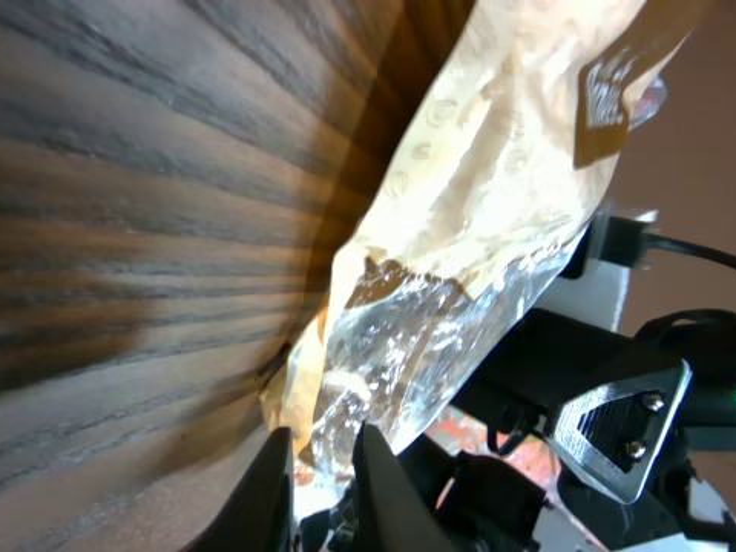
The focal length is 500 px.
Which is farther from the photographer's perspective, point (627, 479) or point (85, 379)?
point (627, 479)

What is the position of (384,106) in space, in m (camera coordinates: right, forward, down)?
(0.003, 0.098, -0.033)

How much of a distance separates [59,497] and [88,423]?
19 millimetres

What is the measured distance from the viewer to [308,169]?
8.8 centimetres

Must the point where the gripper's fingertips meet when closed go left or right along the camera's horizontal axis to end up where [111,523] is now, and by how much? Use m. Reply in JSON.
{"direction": "left", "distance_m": 0.053}

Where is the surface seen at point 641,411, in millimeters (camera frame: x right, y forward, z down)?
(107, 202, 53)

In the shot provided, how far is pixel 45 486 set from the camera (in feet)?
0.257

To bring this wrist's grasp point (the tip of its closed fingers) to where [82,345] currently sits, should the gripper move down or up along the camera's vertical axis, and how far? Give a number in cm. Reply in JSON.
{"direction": "up", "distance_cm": 2.4}

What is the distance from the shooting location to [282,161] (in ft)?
0.260

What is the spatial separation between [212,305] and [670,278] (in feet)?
2.731

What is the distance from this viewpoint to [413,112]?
113mm

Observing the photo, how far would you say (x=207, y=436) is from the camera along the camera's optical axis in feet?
0.434

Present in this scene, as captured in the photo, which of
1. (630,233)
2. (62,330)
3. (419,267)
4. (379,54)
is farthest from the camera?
(630,233)

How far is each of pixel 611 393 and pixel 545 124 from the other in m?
0.134

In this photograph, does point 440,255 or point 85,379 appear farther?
point 440,255

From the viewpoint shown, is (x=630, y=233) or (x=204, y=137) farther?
(x=630, y=233)

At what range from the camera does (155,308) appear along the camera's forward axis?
74 millimetres

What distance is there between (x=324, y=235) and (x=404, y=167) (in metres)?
0.027

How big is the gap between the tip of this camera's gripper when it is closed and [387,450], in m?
0.018

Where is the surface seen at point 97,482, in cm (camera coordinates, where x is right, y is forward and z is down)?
(-5.4, 9.4, 4.1)

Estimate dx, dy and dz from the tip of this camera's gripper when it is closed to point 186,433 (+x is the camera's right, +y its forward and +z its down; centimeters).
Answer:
(-3.6, 2.3, 0.5)

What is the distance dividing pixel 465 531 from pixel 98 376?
0.395m

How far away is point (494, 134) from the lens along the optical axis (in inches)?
3.92

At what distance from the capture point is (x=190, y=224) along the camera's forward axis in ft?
0.226

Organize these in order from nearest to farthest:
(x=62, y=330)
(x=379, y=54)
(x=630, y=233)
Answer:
(x=62, y=330) → (x=379, y=54) → (x=630, y=233)

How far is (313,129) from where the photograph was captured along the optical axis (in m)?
0.081

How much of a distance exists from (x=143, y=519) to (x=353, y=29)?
0.132 meters
